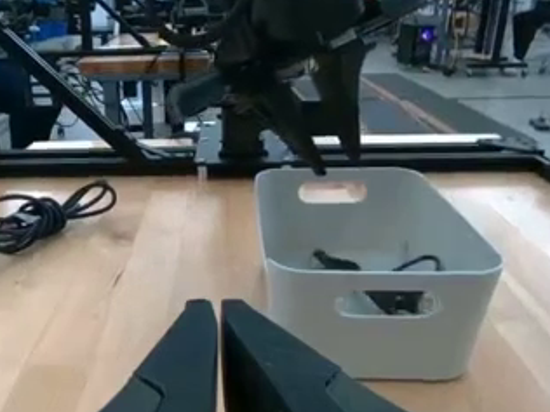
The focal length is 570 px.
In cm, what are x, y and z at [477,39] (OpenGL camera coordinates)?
(157.0, 132.0, -493.7)

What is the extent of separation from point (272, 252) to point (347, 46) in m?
0.202

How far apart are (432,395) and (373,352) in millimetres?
45

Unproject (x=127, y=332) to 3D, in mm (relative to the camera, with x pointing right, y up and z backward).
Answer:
(-109, -94, -408)

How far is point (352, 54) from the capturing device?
387 mm

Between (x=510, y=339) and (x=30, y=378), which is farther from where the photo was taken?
(x=510, y=339)

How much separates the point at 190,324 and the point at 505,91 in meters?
4.561

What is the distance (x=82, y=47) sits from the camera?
224.8 centimetres

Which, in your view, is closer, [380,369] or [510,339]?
[380,369]

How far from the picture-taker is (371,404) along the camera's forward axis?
7.0 centimetres

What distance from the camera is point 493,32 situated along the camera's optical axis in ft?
15.899

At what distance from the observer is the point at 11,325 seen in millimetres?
405

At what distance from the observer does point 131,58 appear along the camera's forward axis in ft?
6.698

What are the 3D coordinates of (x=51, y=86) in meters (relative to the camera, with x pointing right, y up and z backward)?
(-0.283, 0.153, -0.690)

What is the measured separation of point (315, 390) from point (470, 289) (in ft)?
0.993

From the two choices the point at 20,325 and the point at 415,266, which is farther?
the point at 415,266

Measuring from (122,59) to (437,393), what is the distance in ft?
6.176

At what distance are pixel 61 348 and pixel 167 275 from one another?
128 mm

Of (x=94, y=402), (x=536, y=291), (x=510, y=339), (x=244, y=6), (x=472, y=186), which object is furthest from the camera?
(x=472, y=186)

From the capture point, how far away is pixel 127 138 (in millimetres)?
729

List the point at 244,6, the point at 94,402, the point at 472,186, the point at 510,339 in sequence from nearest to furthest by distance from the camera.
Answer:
the point at 94,402 < the point at 244,6 < the point at 510,339 < the point at 472,186

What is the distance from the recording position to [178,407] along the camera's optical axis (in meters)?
0.064

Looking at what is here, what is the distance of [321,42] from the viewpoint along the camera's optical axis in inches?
14.50
